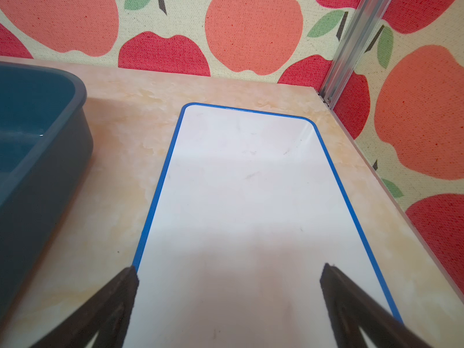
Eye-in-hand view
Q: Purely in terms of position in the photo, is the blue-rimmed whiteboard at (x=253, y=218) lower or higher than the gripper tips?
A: higher
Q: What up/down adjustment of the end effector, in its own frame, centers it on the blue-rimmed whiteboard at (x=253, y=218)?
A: 41 millimetres down
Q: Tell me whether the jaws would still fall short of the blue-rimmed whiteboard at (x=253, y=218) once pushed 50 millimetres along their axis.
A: yes
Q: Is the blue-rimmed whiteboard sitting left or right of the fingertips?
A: right
